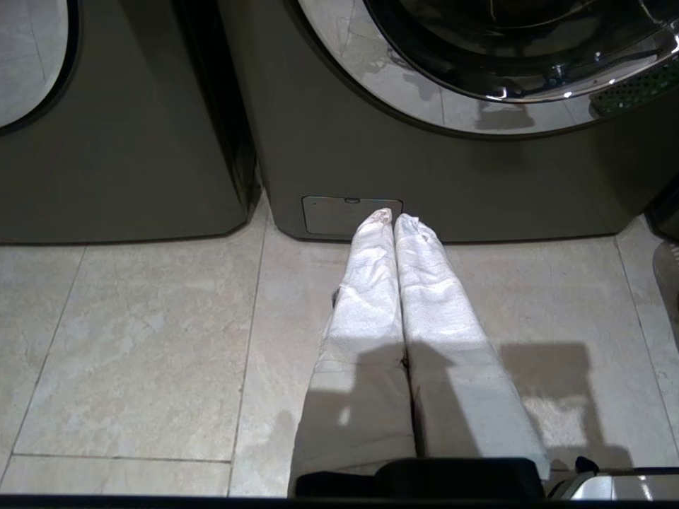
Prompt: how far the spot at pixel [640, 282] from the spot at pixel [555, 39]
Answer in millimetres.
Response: 517 millimeters

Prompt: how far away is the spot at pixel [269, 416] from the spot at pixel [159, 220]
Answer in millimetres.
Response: 378 millimeters

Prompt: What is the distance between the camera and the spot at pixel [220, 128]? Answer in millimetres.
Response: 695 millimeters

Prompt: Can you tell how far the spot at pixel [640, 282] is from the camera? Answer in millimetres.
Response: 815 millimeters

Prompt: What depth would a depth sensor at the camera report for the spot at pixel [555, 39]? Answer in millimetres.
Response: 508 millimeters

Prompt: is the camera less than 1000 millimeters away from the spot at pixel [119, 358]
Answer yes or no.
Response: Yes

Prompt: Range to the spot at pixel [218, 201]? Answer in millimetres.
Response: 786 millimeters

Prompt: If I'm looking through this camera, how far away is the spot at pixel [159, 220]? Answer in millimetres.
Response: 806 millimeters

